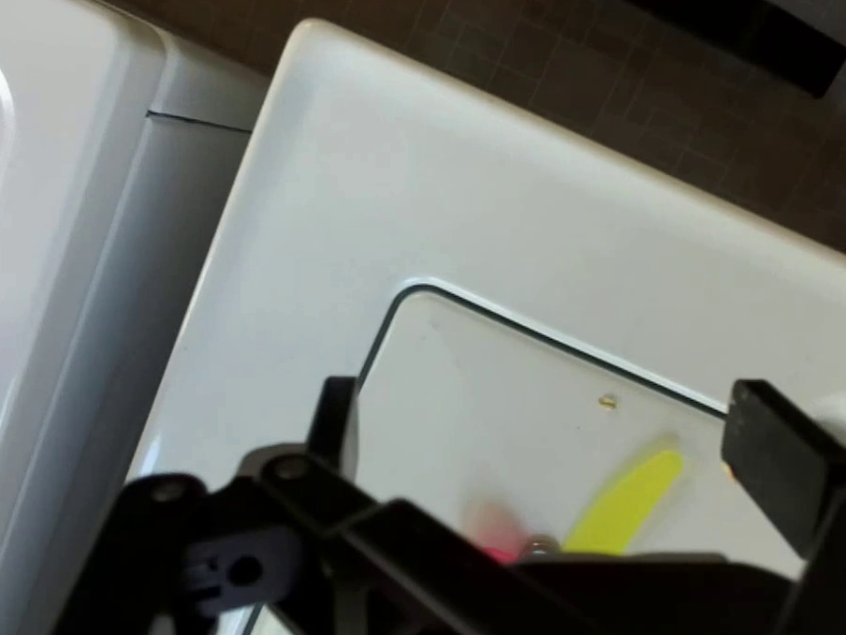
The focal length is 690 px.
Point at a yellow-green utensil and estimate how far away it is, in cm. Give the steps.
Pixel: (622, 503)
Edge pixels: (604, 485), (647, 516)
Apparent span = √((647 − 604)² + (516 − 485)²) = 53 px
Actual span ≈ 2.4 cm
Depth = focal length × actual span / apparent span = 690 × 2.4 / 53 = 31.2 cm
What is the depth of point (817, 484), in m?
0.126
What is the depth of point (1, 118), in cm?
29.7
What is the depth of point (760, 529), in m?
0.302
